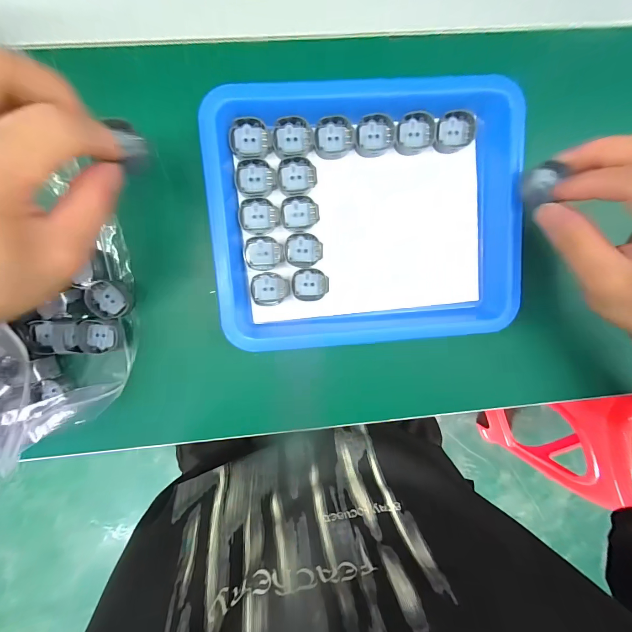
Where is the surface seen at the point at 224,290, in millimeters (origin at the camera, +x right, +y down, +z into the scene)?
(-64, -18, 220)

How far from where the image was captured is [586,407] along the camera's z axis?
0.621m

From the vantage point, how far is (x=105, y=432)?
275 mm

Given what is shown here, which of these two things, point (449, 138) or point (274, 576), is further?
point (449, 138)

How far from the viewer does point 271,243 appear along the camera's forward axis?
233 millimetres

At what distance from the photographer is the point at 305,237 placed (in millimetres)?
234

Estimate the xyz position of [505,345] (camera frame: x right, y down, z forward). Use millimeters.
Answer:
(192, 30, 319)

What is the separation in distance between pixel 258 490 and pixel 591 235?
0.299 m

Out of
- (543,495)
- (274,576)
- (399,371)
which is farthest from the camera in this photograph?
(543,495)

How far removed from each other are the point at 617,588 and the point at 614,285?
0.226 meters

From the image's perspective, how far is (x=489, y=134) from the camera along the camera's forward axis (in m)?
0.228

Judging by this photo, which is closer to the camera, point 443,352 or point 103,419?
point 103,419

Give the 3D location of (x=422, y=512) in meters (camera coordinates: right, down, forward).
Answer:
(0.083, 0.153, 0.246)

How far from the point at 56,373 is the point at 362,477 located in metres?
0.255

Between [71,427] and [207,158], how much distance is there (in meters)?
0.231

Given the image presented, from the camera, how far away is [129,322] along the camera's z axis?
245 millimetres

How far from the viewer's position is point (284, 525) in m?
0.235

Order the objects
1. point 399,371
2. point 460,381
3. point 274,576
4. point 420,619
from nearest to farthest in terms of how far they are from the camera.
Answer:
point 420,619 < point 274,576 < point 460,381 < point 399,371

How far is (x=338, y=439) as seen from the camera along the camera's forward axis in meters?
0.295

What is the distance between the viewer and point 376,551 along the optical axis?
217 mm

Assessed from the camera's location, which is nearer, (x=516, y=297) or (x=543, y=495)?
(x=516, y=297)

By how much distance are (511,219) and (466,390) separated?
195mm

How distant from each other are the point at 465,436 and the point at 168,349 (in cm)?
107.8
